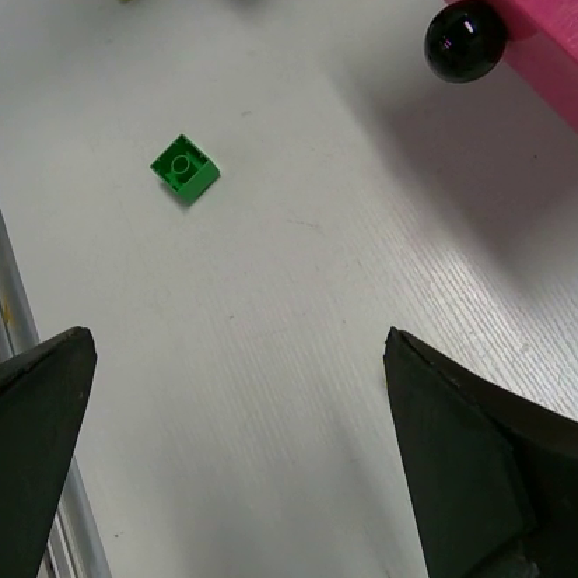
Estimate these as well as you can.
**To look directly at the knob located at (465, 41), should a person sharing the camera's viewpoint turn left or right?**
Right

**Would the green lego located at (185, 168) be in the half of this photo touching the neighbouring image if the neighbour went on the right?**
No

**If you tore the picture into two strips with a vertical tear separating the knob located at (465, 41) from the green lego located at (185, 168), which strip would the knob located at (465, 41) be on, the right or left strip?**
Right

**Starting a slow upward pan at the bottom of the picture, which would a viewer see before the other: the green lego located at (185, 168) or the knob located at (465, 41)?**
The green lego

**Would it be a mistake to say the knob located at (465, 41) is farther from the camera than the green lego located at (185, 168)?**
Yes

